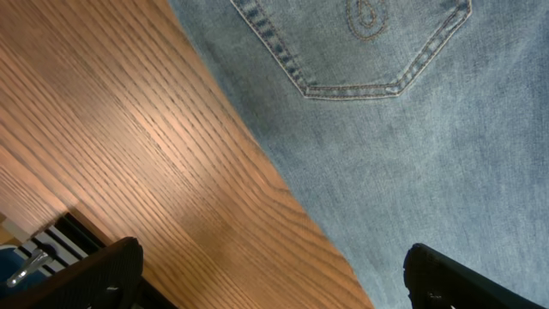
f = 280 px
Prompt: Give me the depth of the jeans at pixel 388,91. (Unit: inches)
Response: around 7.9 inches

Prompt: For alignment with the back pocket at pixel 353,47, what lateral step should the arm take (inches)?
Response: right 2.1 inches

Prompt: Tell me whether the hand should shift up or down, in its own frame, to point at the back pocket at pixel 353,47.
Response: up

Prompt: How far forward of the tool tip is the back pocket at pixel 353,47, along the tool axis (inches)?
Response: around 5.2 inches

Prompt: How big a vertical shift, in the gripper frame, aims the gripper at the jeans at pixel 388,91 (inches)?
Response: up 1.0 inches

